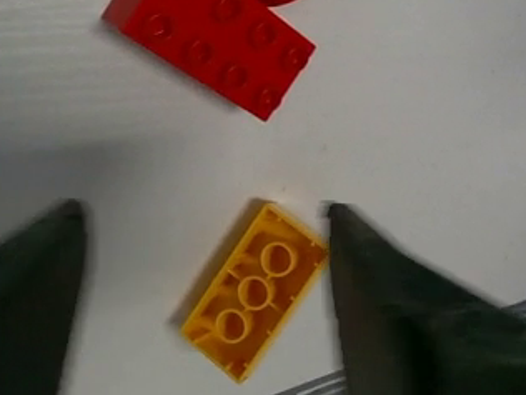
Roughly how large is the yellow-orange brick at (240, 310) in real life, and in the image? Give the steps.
True span: about 6.6 cm
Endpoints: (208, 359), (300, 222)
Apparent span = sqrt((300 - 208)^2 + (359 - 222)^2) = 165 px
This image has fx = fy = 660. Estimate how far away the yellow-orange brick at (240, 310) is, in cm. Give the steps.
Distance = focal length * true span / apparent span = 660 * 6.6 / 165 = 26.4 cm
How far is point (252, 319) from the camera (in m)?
0.257
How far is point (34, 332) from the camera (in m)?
0.106
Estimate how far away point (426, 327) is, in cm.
7.8
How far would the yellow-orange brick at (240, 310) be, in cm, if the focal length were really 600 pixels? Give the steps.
Distance = focal length * true span / apparent span = 600 * 6.6 / 165 = 24.0 cm
